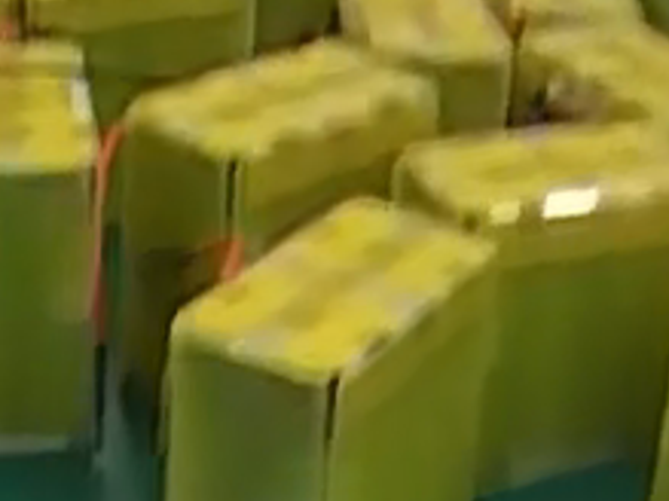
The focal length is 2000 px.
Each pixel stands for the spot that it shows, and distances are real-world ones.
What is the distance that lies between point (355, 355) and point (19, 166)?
0.214 metres

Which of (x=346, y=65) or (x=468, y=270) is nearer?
(x=468, y=270)

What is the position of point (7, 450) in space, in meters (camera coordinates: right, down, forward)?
(-0.143, 0.088, 0.907)

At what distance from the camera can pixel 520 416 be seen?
0.909m

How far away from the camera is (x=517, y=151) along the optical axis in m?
0.918

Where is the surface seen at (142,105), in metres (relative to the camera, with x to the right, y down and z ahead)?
(-0.087, -0.066, 0.922)

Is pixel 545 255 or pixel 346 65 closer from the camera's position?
pixel 545 255

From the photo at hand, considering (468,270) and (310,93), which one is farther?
(310,93)

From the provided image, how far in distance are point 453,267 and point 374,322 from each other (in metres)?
0.075

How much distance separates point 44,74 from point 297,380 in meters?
0.258

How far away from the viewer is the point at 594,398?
0.930m

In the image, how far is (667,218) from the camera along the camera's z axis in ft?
2.924

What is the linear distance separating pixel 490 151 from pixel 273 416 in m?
0.221

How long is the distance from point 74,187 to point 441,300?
177mm

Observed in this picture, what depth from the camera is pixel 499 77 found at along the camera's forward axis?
1.009m

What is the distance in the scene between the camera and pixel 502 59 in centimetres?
102.9

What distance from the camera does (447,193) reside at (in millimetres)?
864

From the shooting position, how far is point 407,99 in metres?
0.972

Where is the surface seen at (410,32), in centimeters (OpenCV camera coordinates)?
(3.9, -11.2, 102.5)

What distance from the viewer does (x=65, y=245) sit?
0.864 metres

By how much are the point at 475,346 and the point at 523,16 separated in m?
0.287
